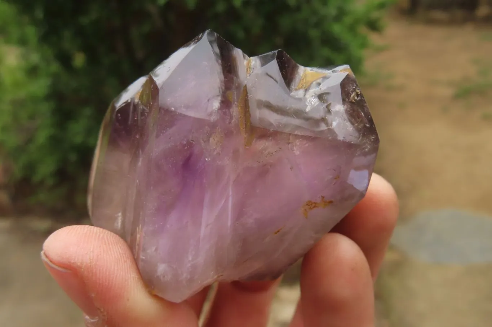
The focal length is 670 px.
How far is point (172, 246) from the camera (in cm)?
14.5
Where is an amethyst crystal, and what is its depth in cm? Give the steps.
Position in the image: (229, 164)
Edges: (93, 219), (366, 109)
Span in the image = √((366 - 93)² + (219 - 109)²) = 294 px
True span ≈ 6.5 cm
Depth = focal length × true span / span in the image = 670 × 6.5 / 294 = 14.8 cm
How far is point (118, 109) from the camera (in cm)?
16.2
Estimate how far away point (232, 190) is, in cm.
14.6
